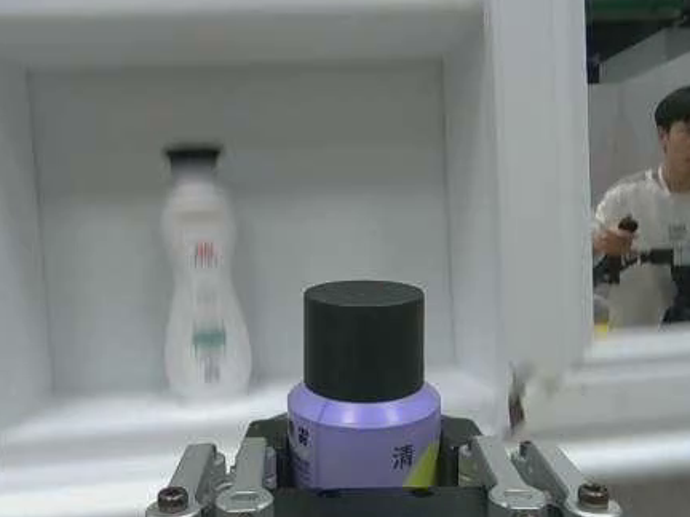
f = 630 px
Give the pixel coordinates of the small purple shampoo bottle. (361, 378)
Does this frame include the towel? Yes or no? no
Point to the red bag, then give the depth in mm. not in frame
